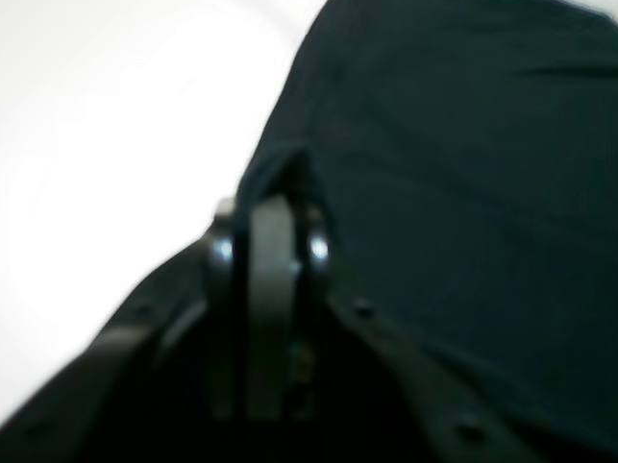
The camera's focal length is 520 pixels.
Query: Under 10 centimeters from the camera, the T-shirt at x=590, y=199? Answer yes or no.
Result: No.
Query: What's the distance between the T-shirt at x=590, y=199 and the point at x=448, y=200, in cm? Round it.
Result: That's roughly 8 centimeters.
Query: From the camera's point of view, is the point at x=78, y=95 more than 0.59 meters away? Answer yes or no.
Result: No.
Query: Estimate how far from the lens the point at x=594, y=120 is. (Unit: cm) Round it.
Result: It's roughly 32 centimeters from the lens.
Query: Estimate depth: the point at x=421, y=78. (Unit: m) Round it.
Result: Maybe 0.32 meters.
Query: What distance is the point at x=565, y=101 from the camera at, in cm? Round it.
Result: Roughly 33 centimeters from the viewpoint.
